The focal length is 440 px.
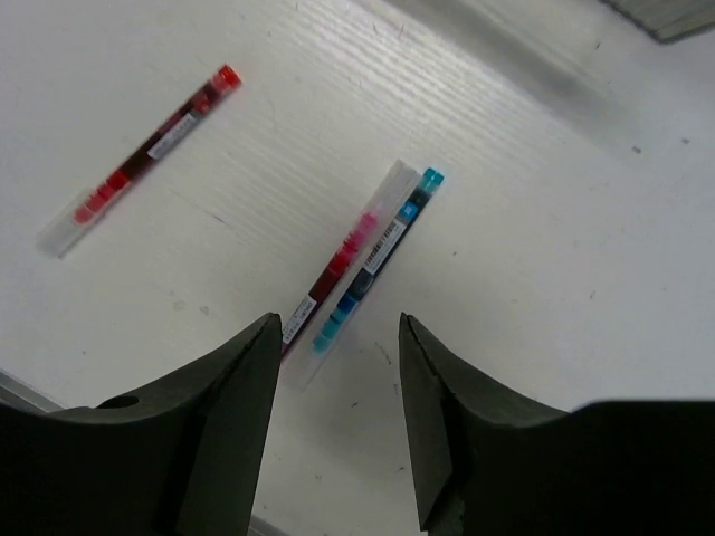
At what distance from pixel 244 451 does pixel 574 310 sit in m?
0.191

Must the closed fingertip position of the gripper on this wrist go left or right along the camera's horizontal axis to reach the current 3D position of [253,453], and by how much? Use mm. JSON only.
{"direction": "left", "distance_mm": 20}

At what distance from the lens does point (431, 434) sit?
0.087 meters

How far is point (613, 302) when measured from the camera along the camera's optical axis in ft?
0.742

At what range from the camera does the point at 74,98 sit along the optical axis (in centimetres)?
21.8

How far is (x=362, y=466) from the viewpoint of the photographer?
265mm

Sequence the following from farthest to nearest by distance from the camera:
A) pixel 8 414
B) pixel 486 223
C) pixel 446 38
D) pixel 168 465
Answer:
pixel 486 223 > pixel 446 38 > pixel 168 465 > pixel 8 414

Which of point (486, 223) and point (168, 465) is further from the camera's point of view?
point (486, 223)

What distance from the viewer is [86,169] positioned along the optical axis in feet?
0.747

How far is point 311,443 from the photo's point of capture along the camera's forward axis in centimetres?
26.3

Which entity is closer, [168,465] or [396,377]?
[168,465]

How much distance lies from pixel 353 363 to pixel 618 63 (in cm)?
19.6

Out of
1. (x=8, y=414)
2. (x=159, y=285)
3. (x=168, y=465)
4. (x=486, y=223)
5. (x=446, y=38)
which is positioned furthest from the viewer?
(x=159, y=285)

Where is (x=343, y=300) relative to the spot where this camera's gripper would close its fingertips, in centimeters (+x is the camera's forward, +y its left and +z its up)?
(8.2, 0.1, 0.3)

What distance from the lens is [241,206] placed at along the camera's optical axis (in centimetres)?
22.7

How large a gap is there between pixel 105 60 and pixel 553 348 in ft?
0.894

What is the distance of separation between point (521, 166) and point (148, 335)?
222 mm

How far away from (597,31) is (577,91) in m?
0.025

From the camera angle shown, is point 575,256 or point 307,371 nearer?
point 575,256

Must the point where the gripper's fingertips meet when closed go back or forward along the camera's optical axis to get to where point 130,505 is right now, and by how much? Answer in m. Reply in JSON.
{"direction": "back", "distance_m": 0.092}

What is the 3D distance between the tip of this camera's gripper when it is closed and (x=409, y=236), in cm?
9.0

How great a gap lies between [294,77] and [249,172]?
5.1 centimetres

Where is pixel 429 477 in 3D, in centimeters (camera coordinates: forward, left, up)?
(9.0, -1.5, -4.2)

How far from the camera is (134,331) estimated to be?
251mm

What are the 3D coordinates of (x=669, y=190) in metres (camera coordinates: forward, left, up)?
(0.209, -0.151, 0.041)

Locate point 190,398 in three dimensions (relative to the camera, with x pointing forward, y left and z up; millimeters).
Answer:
(77, 29, -22)

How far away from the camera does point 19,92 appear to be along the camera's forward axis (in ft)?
0.720
